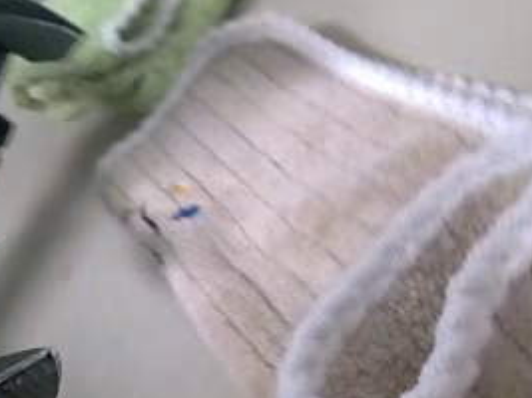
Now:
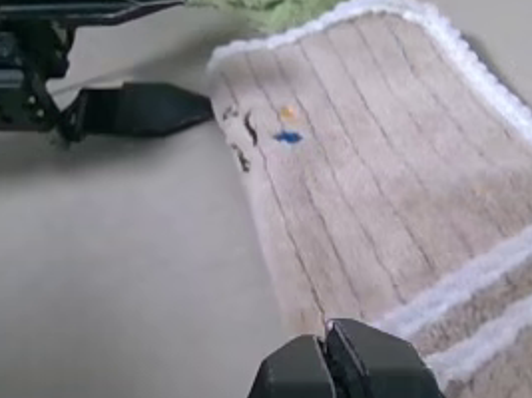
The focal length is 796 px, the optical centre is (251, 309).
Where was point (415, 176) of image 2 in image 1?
[323, 192]
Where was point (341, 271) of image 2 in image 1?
[286, 328]
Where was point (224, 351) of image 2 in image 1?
out of view
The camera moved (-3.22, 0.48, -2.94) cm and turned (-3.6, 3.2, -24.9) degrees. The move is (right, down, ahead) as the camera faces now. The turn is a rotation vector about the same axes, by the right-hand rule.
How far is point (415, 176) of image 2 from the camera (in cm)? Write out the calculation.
Match in image 1: (323, 192)
Lens distortion: small
Corrected for the turn = (323, 192) rotated by (3.6, -3.2, 24.9) degrees = (334, 175)
Disparity in x = 334 - 415 = -81 px
Pixels from centre = 334 - 251 = 83 px
Depth = (focal length × move right - pixels from centre × move ahead) / disparity = (796 × (-3.22) - 83 × (-2.94)) / (-81) = (-2563.12 - (-244.02)) / (-81) = -2319.1 / (-81) = 28.6 cm
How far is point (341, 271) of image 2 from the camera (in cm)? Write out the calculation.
Match in image 1: (286, 328)
Lens distortion: small
Corrected for the turn = (286, 328) rotated by (3.6, -3.2, 24.9) degrees = (242, 283)
Disparity in x = 242 - 341 = -99 px
Pixels from centre = 242 - 251 = -9 px
Depth = (focal length × move right - pixels from centre × move ahead) / disparity = (796 × (-3.22) - (-9) × (-2.94)) / (-99) = (-2563.12 - 26.46) / (-99) = -2589.58 / (-99) = 26.2 cm
